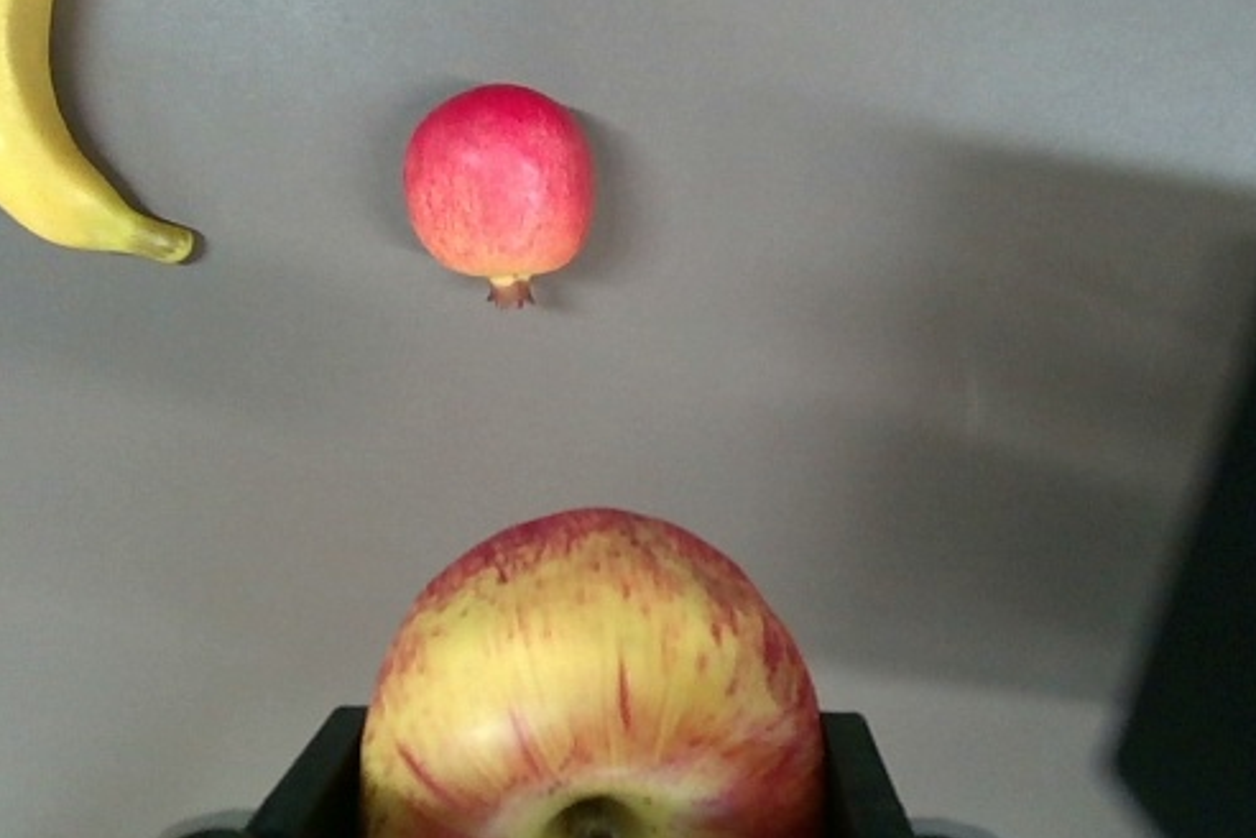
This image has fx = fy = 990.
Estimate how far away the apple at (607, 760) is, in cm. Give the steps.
Real span ≈ 6.2 cm
Opposite edges: (361, 760), (823, 760)
Span in pixels = 823 - 361 = 462 px
Distance = focal length · real span / span in pixels = 990 · 6.2 / 462 = 13.3 cm
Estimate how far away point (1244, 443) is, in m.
0.445
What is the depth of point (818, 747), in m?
0.138
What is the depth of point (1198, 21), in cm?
41.8
